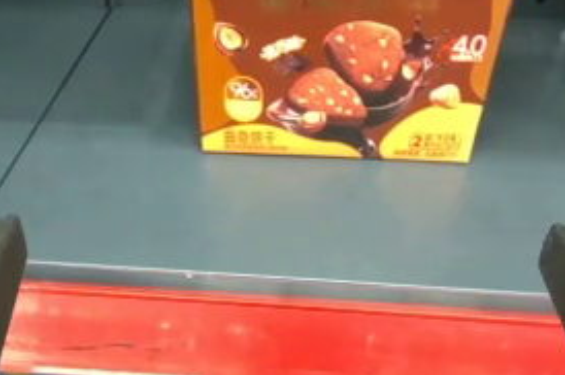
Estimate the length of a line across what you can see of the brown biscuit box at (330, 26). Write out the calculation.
Physical size ≈ 13.2 cm
Edges: (194, 26), (502, 26)
Apparent size = 502 - 194 = 308 px
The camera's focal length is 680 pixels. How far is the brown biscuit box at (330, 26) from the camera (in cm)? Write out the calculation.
Distance from the camera = focal length · physical size / apparent size = 680 · 13.2 / 308 = 29.1 cm
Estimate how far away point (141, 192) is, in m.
0.320
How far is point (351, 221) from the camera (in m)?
0.305
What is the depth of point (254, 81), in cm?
31.0
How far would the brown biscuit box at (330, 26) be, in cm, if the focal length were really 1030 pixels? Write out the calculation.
Distance from the camera = focal length · physical size / apparent size = 1030 · 13.2 / 308 = 44.1 cm
